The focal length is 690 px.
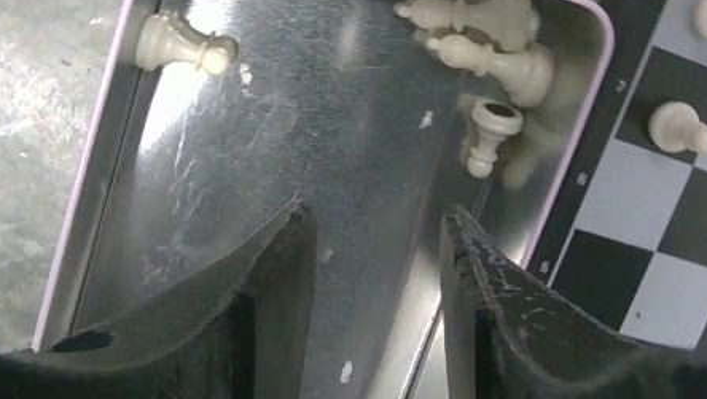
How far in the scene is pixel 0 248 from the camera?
8.61 inches

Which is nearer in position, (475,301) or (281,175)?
(475,301)

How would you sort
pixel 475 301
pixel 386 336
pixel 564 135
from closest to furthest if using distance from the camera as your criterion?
pixel 475 301 < pixel 564 135 < pixel 386 336

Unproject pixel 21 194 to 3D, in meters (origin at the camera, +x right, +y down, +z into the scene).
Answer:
(-0.099, -0.002, 0.214)

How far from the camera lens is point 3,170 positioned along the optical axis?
0.692 ft

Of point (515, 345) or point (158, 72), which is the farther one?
point (158, 72)

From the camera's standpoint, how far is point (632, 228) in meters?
0.22

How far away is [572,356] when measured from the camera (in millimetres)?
70

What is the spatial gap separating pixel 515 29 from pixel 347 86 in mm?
53

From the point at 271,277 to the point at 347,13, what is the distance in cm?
12.0

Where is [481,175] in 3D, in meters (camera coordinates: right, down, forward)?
(0.041, -0.008, 0.219)

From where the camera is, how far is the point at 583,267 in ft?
0.74

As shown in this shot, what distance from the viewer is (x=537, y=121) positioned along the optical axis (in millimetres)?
204

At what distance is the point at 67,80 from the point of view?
0.20m

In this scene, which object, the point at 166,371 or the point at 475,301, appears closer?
the point at 166,371

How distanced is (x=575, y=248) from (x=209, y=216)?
0.12 meters

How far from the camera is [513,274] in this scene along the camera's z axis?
103mm

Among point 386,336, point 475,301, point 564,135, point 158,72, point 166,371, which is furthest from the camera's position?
point 386,336

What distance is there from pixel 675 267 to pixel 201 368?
204 mm

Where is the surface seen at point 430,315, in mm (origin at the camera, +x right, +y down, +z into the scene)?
(27, 40, 240)

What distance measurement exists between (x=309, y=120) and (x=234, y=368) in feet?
0.45

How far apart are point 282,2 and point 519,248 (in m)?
0.10

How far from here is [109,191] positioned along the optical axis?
0.21m
